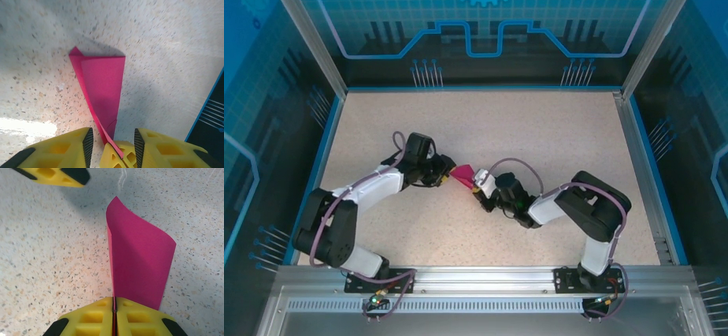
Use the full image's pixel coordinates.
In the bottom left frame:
1. What's the camera's distance to the paper at [140, 262] (millimeters)? Roughly is fine.
147 mm
2. Sideways adjustment for the paper at [140, 262] (millimeters)? Roughly is fine.
right by 28 mm
